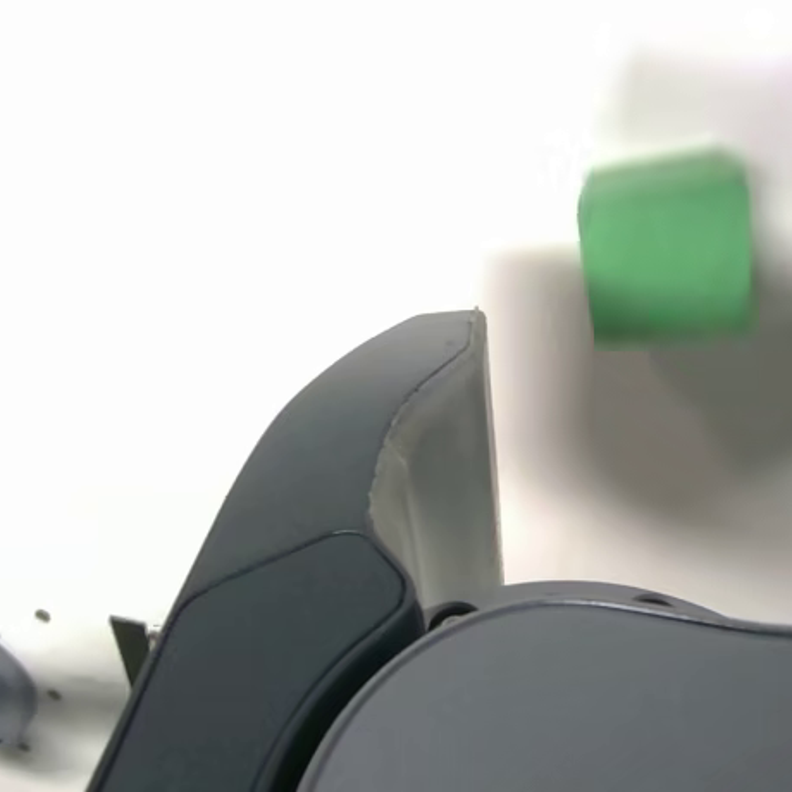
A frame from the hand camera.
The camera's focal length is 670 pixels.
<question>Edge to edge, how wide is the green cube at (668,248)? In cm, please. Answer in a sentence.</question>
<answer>To grasp the green cube at (668,248), the gripper must open about 4.0 cm.</answer>
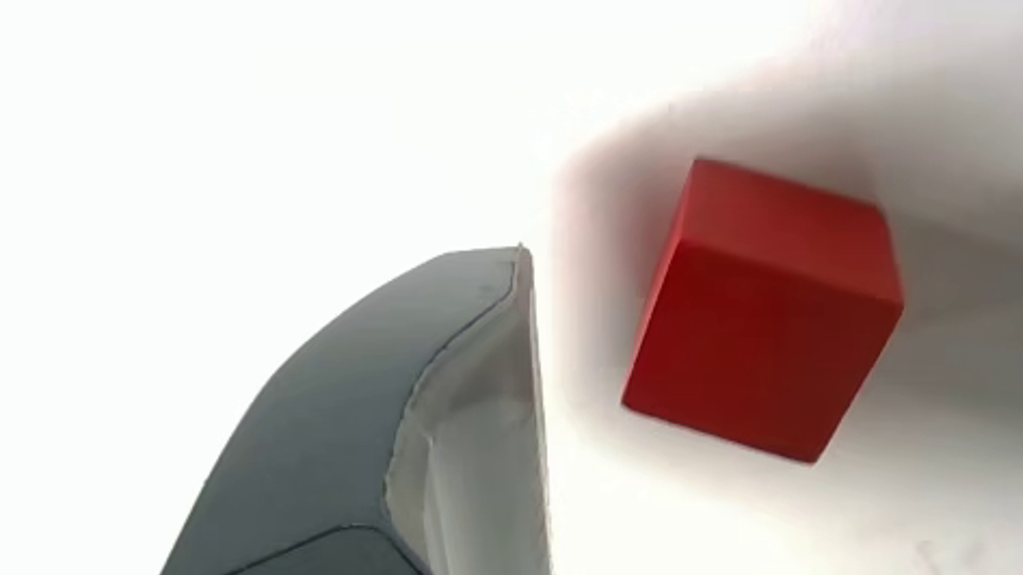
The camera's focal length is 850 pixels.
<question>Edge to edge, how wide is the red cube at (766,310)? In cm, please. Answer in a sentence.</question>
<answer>To grasp the red cube at (766,310), the gripper must open about 4.2 cm.</answer>
